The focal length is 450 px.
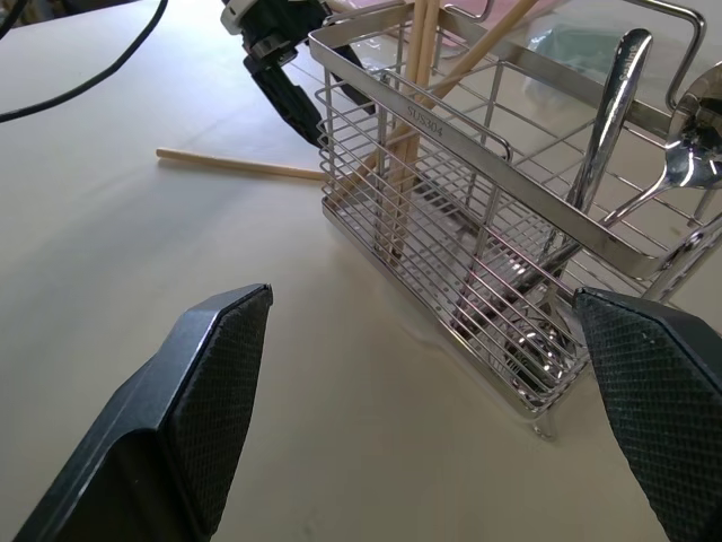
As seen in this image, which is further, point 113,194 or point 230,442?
point 113,194

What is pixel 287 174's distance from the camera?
395mm

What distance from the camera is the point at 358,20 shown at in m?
0.255

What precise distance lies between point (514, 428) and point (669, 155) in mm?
156

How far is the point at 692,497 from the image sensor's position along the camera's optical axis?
6.4cm

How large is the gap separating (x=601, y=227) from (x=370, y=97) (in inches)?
5.01

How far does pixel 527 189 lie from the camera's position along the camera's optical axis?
0.507 ft

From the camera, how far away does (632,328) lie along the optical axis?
0.080m

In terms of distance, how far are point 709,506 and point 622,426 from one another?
0.070 ft

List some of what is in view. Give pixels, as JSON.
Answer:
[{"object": "basket", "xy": [474, 247]}]

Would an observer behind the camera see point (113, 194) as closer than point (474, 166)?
No

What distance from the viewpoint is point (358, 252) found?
0.334 m

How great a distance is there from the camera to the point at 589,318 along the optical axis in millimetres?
98

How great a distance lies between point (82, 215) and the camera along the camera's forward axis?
0.362 m

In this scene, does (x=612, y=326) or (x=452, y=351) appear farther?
(x=452, y=351)

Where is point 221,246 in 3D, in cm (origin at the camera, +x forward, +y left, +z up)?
(34.0, 10.1, 1.8)

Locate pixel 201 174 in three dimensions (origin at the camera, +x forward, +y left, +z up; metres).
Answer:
(0.399, 0.138, 0.086)

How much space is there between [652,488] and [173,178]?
1.319 ft
